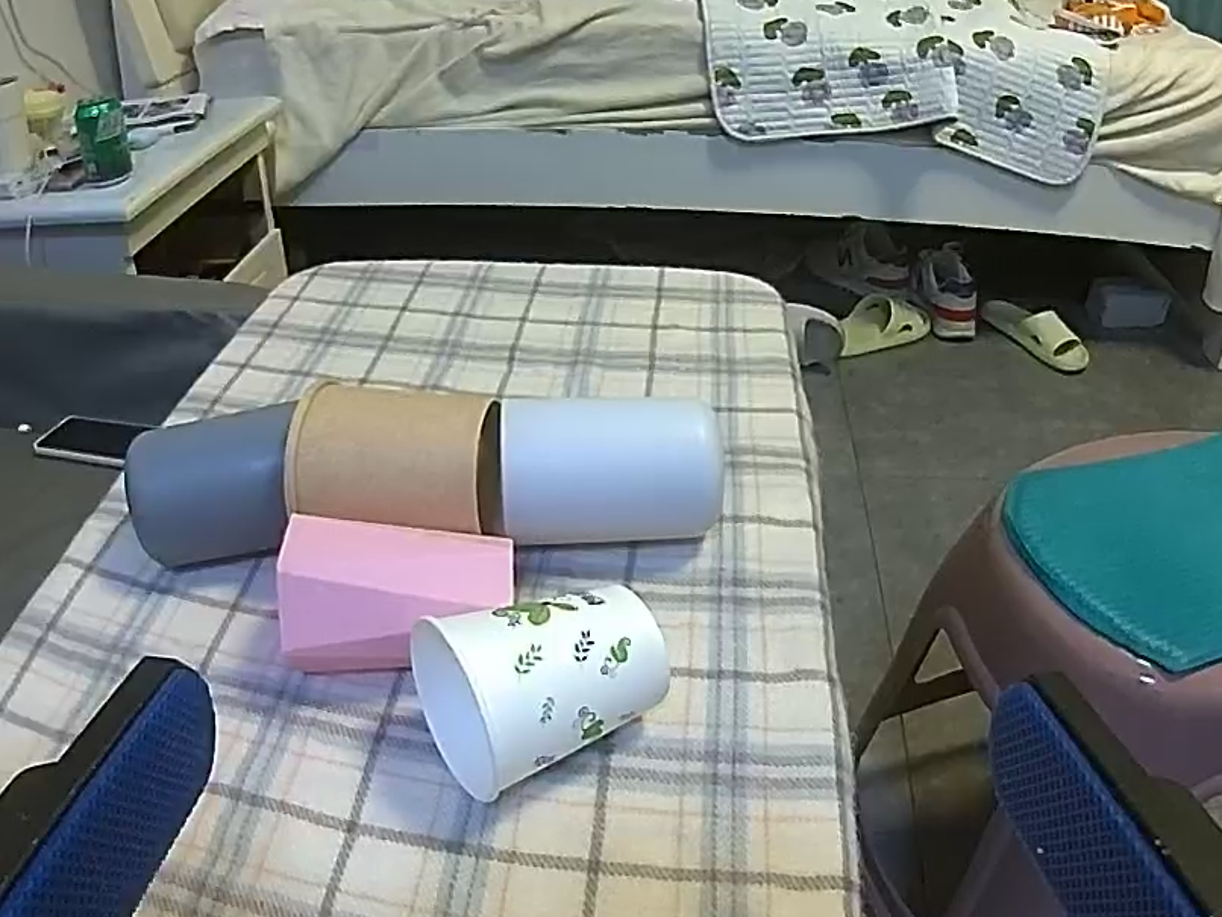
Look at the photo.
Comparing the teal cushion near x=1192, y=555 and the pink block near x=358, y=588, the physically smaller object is the pink block.
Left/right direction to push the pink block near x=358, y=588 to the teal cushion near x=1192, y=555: right.
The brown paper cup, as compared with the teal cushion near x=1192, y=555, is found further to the left in the image.
